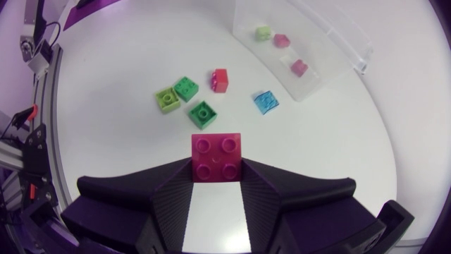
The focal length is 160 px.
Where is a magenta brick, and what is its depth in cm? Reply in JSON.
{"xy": [216, 153], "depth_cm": 10.0}
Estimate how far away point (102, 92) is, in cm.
25.1
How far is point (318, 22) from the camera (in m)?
0.152
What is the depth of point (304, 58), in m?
0.226
